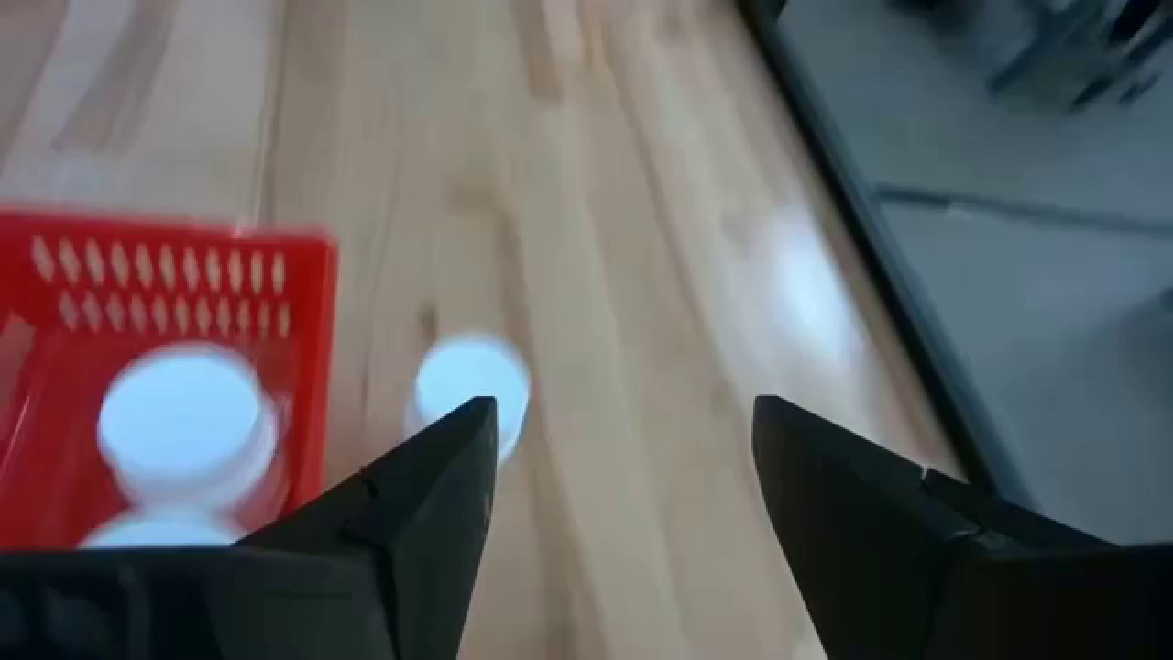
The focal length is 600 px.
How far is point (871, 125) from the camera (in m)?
2.29
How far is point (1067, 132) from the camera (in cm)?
282.0
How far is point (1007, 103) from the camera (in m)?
2.80
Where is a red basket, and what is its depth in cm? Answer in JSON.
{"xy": [120, 285], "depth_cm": 20.9}
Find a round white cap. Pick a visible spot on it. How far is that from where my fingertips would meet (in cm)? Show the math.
Where the fingertips would meet: at (640, 426), depth ≈ 10.9 cm
Round white cap: at (473, 367), depth ≈ 19.1 cm
Forward = object depth − fingertip depth = 19.1 − 10.9 = 8.2 cm
Right of the fingertips ≈ -4.5 cm
Down from the fingertips ≈ -0.5 cm
Total distance = √(forward² + right² + down²) = √(8.2² + (-4.5)² + (-0.5)²) = 9.4 cm
